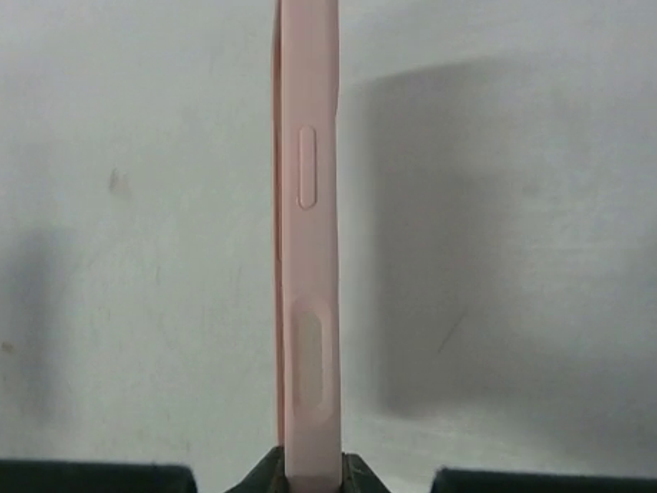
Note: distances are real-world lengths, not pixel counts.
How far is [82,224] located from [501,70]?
0.212 meters

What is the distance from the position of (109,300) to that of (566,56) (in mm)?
228

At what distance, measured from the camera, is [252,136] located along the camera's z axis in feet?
0.749

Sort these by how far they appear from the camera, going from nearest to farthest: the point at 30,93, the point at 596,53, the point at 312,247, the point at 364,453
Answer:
the point at 312,247, the point at 596,53, the point at 364,453, the point at 30,93

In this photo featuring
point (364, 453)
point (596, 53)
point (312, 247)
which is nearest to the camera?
point (312, 247)

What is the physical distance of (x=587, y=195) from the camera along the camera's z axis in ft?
0.570

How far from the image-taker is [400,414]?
21.1 cm

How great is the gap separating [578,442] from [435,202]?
9.0cm

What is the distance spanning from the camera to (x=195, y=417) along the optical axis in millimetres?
261

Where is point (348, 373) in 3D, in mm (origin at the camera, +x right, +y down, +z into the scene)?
(8, 49, 220)

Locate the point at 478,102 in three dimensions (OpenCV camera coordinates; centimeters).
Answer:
(4.9, -4.7, 18.5)

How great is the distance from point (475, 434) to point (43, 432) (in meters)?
0.248

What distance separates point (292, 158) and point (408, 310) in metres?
0.106

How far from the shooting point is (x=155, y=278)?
0.862 feet

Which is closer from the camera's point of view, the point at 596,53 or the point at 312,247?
the point at 312,247

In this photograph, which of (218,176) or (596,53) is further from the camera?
(218,176)

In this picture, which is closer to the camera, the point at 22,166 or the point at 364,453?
the point at 364,453

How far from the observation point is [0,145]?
1.008ft

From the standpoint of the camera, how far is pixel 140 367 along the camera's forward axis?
27.3cm

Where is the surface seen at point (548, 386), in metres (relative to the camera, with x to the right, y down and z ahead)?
(0.072, 0.045, 0.185)

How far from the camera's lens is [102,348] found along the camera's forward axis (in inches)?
11.24

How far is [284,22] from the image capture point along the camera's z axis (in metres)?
0.114

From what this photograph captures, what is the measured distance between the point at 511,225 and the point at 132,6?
19.3 centimetres
